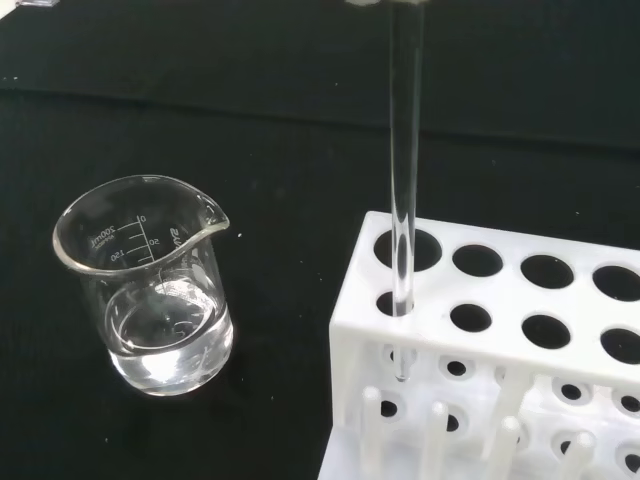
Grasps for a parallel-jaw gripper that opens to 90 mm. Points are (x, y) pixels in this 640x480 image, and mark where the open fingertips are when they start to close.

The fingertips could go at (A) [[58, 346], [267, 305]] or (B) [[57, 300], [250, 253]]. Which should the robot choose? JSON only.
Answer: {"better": "B", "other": "slips"}

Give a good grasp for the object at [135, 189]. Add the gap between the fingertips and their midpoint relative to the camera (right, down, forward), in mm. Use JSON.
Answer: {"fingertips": [[56, 291], [242, 232]], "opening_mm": 90, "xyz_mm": [-82, 10, 296]}

